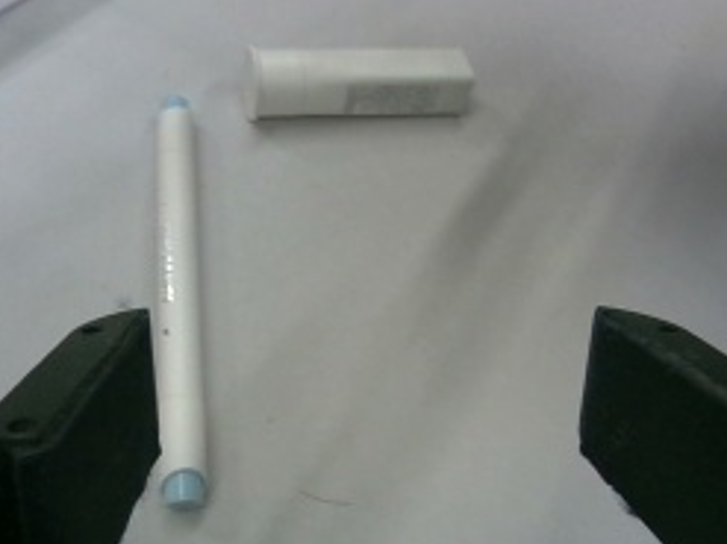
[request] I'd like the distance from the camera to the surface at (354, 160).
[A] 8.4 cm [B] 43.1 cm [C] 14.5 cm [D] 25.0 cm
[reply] [D] 25.0 cm
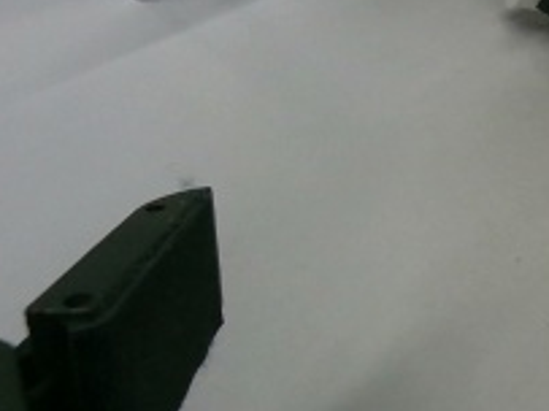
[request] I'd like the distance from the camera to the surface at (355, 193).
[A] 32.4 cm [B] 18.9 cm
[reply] [B] 18.9 cm
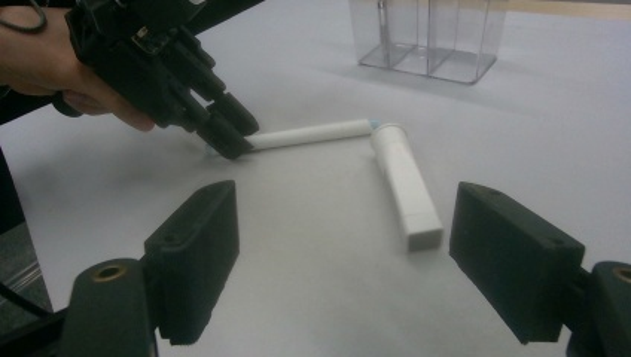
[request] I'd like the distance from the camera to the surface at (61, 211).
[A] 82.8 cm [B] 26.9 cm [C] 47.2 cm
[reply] [B] 26.9 cm
